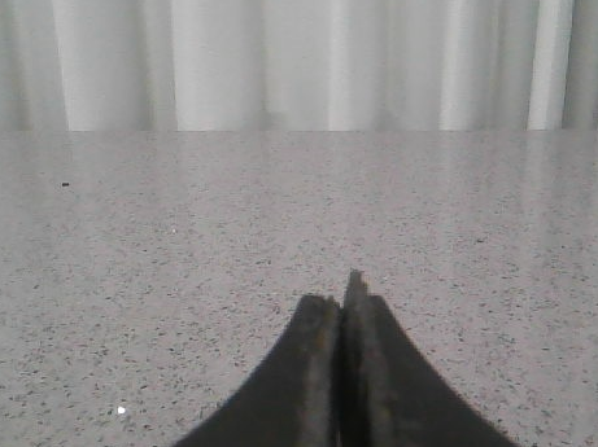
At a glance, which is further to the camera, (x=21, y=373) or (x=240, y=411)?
(x=21, y=373)

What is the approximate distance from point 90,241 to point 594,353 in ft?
1.047

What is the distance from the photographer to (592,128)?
714 mm

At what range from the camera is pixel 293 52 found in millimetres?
709

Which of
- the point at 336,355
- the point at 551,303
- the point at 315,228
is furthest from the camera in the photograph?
the point at 315,228

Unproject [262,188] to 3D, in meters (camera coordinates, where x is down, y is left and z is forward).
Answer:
(-0.030, 0.031, 0.540)

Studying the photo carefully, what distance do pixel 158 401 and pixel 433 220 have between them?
0.821ft

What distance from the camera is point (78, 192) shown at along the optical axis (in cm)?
54.8

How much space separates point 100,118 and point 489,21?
453 millimetres

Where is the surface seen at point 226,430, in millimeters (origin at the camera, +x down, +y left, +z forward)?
(23, 8, 74)

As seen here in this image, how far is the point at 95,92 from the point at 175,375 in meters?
0.521

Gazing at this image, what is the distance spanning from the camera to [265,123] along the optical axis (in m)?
0.741

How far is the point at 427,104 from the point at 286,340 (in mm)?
667

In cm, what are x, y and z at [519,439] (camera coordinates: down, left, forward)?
(8.2, -8.4, 24.1)

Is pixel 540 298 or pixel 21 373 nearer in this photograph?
pixel 21 373

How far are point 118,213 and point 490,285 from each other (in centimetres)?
28.3

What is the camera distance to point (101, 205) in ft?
1.685

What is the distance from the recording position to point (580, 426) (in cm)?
24.6

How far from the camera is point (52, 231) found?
46.3 centimetres

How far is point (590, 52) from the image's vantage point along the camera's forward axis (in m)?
0.704

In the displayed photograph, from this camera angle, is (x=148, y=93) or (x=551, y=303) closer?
(x=551, y=303)

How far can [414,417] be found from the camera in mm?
77

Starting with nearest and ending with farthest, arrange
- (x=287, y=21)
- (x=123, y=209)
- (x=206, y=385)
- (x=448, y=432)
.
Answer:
(x=448, y=432) < (x=206, y=385) < (x=123, y=209) < (x=287, y=21)
